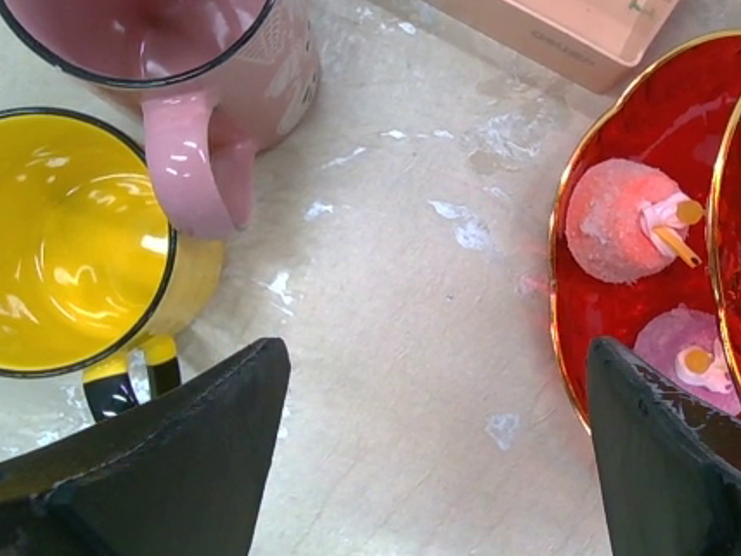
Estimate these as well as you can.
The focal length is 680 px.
In a left-right flipped copy of this picture, which side would the yellow mug at <51, 264> be on relative to the pink sweet at <612, 250>, left or right?
(a) right
(b) left
Answer: (a) right
Compared with the spot now at the image centre, does the yellow mug at <51, 264> slip out of the picture later or earlier when the camera turns right?
(a) later
(b) earlier
Answer: (b) earlier
In photo terms, if a rope tied to the pink sweet at <612, 250> is pulled leftwards, does the pink sweet at <612, 250> move away from the centre or toward the centre?
(a) away from the centre
(b) toward the centre
Answer: (b) toward the centre
